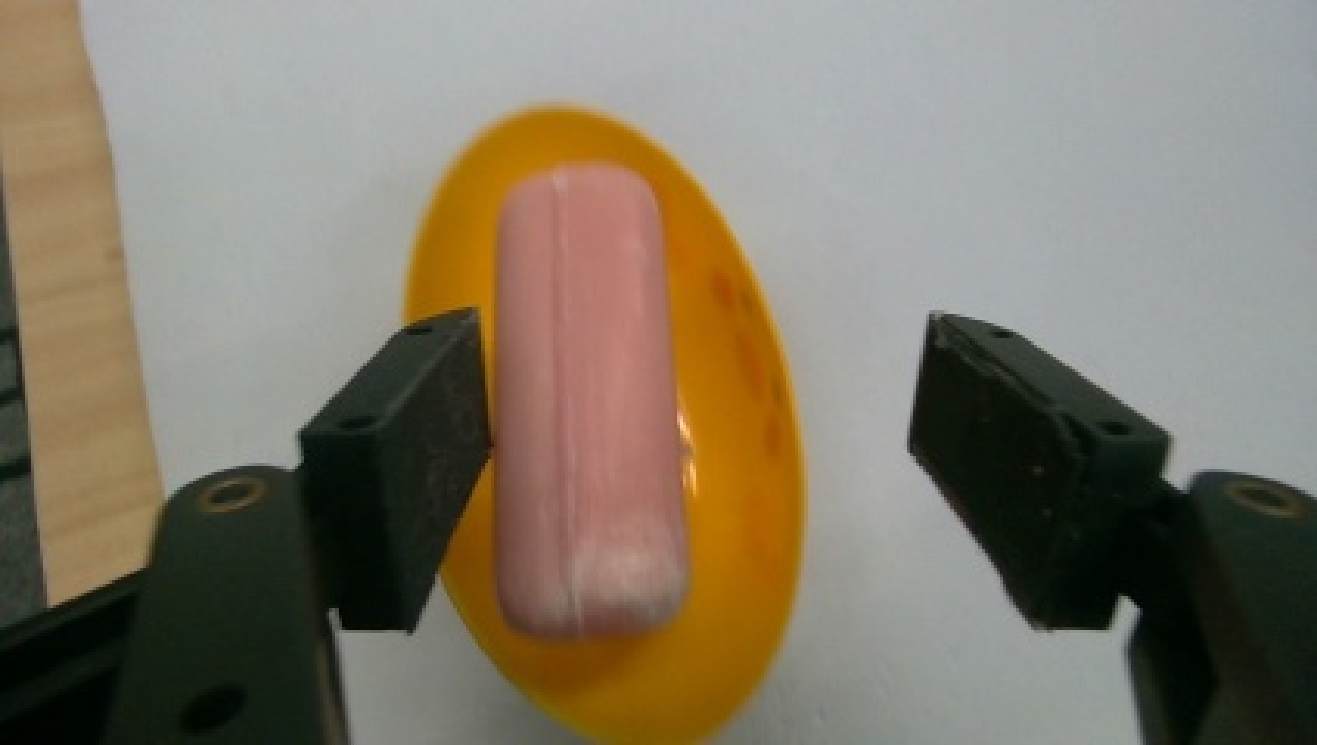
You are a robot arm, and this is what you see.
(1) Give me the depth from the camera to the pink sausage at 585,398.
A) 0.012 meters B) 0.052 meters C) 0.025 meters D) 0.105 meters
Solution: D
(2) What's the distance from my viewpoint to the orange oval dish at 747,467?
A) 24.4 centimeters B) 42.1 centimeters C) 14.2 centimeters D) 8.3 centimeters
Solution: C
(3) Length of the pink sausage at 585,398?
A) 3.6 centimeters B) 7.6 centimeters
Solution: B
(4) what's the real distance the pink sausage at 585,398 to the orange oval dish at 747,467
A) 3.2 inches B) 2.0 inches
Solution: B
